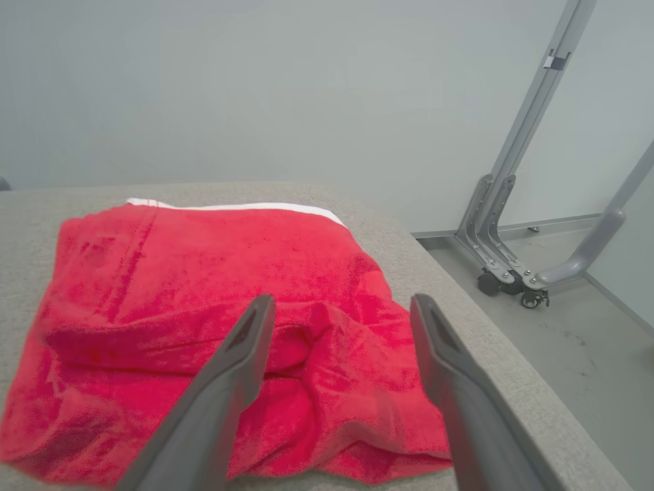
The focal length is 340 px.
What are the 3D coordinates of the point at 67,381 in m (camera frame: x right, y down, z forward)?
(-0.075, 0.039, 0.094)

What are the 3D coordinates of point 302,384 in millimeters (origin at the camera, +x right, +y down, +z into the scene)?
(-9, 51, 120)

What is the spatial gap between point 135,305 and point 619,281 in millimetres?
876

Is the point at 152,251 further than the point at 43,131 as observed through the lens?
No

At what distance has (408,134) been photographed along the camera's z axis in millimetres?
697

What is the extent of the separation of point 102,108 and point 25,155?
139 mm

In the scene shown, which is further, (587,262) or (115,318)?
(587,262)

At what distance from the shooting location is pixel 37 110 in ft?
1.59

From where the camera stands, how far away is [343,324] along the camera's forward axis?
12.6cm

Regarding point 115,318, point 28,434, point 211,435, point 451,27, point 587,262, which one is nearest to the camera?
point 211,435

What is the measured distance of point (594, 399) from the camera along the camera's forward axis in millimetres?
575

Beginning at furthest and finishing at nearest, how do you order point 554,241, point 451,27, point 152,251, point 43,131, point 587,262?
point 554,241 → point 587,262 → point 451,27 → point 43,131 → point 152,251

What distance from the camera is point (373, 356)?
127mm

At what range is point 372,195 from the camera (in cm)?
76.1

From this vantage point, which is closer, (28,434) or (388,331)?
(28,434)

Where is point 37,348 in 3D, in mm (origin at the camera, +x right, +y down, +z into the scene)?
(-90, 32, 102)

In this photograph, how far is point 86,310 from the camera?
104mm

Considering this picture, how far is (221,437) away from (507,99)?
838 millimetres

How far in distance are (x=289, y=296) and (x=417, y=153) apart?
660 millimetres

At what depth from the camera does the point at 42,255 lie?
0.651 ft

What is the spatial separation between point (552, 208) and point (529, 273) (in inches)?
12.77

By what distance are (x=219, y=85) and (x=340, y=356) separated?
1.770 ft

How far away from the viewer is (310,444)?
0.11 metres
